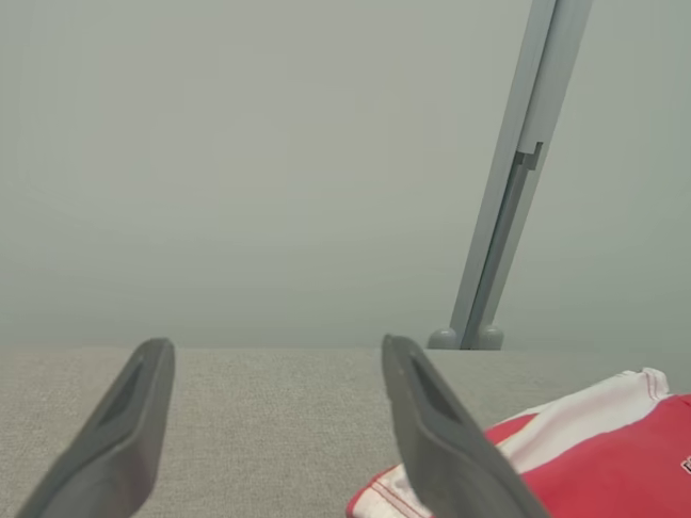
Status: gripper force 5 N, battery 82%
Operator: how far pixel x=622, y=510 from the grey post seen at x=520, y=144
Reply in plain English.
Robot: About 0.525m.
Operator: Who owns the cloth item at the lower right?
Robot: The photo can't tell me that.
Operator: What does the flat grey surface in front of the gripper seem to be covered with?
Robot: Woven fabric, by the look of it.
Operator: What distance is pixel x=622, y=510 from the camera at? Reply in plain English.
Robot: Depth: 0.262m.
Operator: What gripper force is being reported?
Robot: 5 N
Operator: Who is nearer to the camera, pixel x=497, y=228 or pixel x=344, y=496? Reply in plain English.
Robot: pixel x=344, y=496
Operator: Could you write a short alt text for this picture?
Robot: Two grey gripper fingers reach over a grey surface with a red and white cloth item at the lower right.
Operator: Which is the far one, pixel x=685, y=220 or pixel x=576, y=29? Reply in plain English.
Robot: That would be pixel x=685, y=220.
